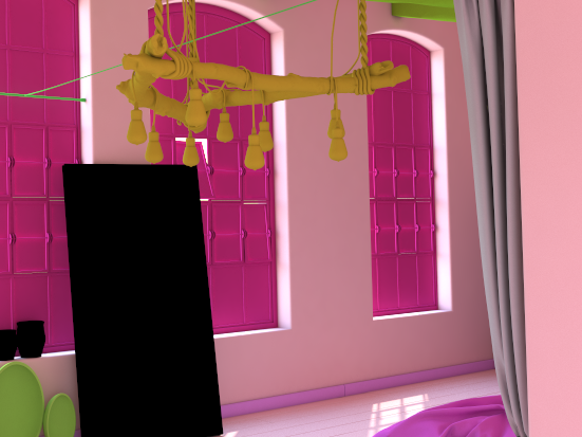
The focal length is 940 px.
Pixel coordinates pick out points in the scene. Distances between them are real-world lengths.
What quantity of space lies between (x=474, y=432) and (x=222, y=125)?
2429 millimetres

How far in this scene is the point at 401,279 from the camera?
1012 centimetres

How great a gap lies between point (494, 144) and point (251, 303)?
5219mm

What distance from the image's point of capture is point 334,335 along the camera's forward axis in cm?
915

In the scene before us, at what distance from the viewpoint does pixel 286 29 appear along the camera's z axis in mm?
8859

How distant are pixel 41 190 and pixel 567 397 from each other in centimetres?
500

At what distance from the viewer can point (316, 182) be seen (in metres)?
9.05

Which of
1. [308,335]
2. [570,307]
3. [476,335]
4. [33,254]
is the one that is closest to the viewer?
[570,307]

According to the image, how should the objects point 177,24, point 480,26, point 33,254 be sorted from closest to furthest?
point 480,26 < point 33,254 < point 177,24

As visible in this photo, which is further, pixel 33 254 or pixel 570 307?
pixel 33 254

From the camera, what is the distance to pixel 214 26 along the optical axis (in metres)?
8.57

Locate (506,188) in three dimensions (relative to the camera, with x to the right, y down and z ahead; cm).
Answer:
(86, -12, 375)

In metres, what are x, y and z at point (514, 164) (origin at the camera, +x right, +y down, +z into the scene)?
(0.89, -0.21, 3.74)

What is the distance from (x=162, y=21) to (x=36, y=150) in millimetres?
3418

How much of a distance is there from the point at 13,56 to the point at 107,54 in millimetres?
748

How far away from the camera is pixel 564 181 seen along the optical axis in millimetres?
3519

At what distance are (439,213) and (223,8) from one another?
3.46 m

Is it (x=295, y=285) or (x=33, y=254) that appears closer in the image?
(x=33, y=254)

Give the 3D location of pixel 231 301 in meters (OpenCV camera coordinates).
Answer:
(-0.55, 0.76, 8.62)

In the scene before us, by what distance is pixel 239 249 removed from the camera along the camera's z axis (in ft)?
28.5

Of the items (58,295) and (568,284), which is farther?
(58,295)

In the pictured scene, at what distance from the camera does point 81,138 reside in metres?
7.62

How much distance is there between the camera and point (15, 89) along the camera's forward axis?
7.29 m
